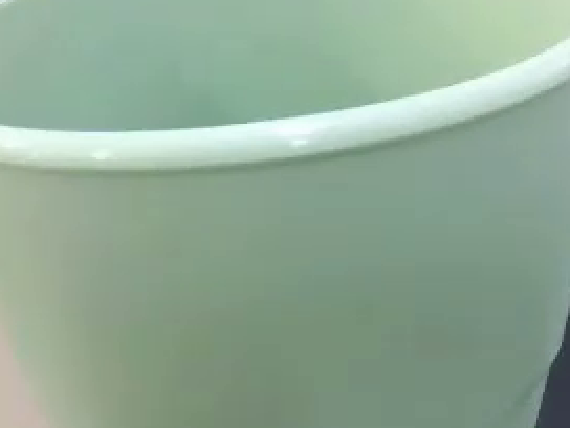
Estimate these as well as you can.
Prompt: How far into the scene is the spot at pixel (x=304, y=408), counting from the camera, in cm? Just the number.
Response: 6.7

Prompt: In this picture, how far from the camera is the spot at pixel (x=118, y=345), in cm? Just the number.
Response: 6.4

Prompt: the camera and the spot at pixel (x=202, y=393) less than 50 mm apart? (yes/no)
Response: No

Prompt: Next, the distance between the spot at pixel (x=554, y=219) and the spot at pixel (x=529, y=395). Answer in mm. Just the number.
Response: 27

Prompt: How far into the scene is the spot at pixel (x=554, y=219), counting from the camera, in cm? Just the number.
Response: 7.0

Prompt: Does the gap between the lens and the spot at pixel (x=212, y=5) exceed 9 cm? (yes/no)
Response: Yes

